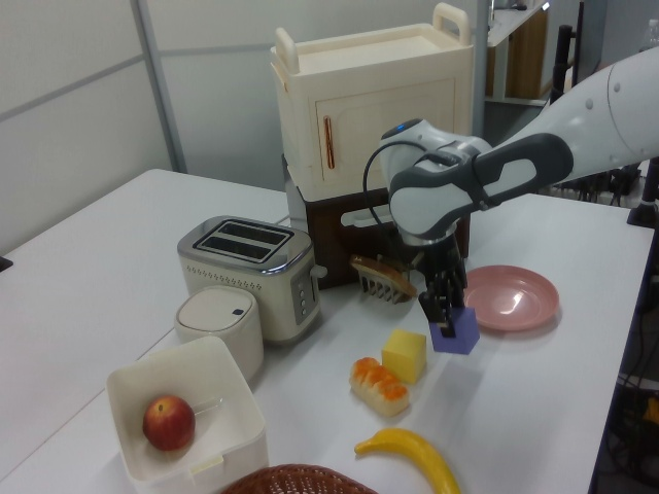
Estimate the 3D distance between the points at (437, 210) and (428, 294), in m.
0.22
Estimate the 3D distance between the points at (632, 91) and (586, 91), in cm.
5.4
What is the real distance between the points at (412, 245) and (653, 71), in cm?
45.5
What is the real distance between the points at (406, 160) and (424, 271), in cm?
18.7
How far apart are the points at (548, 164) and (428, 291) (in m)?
0.35
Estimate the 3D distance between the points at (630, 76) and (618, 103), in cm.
2.8
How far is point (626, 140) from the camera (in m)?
0.64
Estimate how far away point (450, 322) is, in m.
1.01
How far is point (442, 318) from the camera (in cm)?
98.4
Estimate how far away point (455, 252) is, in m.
0.98
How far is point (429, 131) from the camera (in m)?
0.88
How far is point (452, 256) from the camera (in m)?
0.97
